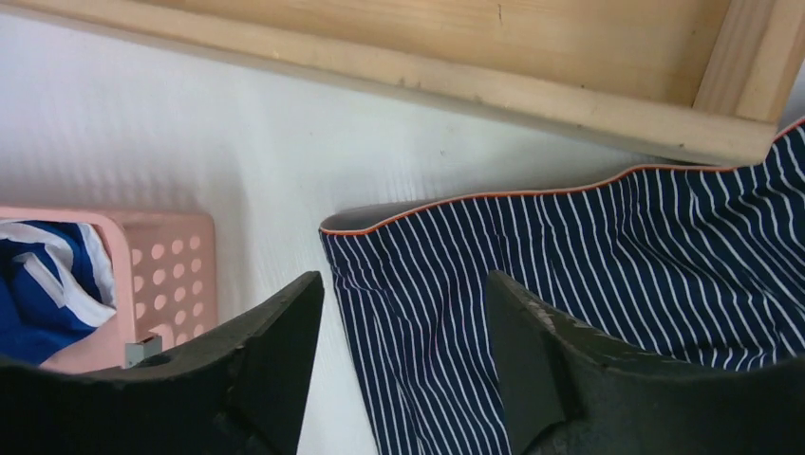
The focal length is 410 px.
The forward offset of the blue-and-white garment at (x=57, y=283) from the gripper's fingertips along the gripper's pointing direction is 79 mm.
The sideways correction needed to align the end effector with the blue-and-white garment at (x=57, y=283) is 256 mm left.
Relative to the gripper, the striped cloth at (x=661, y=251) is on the right.
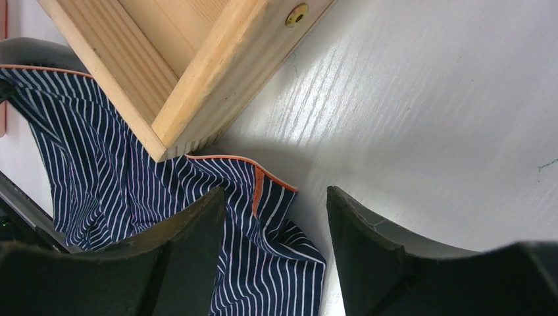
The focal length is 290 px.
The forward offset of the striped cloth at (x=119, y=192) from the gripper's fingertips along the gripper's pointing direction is 68 mm.
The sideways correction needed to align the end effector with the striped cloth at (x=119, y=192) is 153 mm left.
